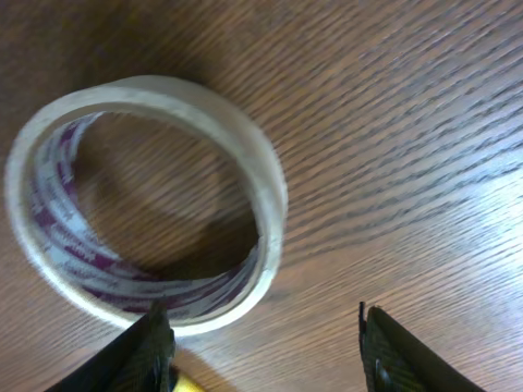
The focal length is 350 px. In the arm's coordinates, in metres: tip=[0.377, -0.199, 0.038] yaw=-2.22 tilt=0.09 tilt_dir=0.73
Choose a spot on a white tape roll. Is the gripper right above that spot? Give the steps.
White tape roll: at (112, 290)
Where the gripper would land: (274, 270)
Gap right in the picture ≈ -0.065 m
Gap up in the picture ≈ -0.020 m
Picture right, in the arm's axes = (cos(yaw), sin(yaw)) = (cos(-2.22), sin(-2.22)) = (-0.605, -0.797)
Picture up, in the arm's axes = (-sin(yaw), cos(yaw)) = (0.797, -0.605)
Move = gap right × picture right + gap up × picture up = -0.065 × (-0.605, -0.797) + (-0.020) × (0.797, -0.605) = (0.023, 0.064) m
Goal = tip + move = (0.377, -0.199) + (0.023, 0.064) = (0.400, -0.135) m
Length of the move = √(0.023² + 0.064²) = 0.068 m
Lined up (within 0.02 m)? 0.068 ≥ 0.02, so no
